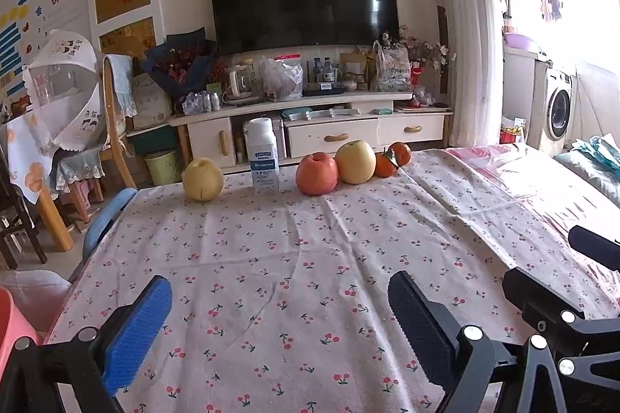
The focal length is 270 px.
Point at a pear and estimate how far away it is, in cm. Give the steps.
Location: (203, 178)
Endpoints: (203, 157), (203, 201)
Span in pixels = 201 - 157 = 44 px
True span ≈ 8.4 cm
Depth = focal length · true span / span in pixels = 270 · 8.4 / 44 = 51.5 cm
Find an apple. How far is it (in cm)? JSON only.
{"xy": [317, 173], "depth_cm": 45.2}
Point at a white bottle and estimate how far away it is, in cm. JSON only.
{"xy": [264, 158], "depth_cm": 46.6}
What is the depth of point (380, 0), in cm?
135.8
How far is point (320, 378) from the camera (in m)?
0.198
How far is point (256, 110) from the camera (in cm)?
141.2
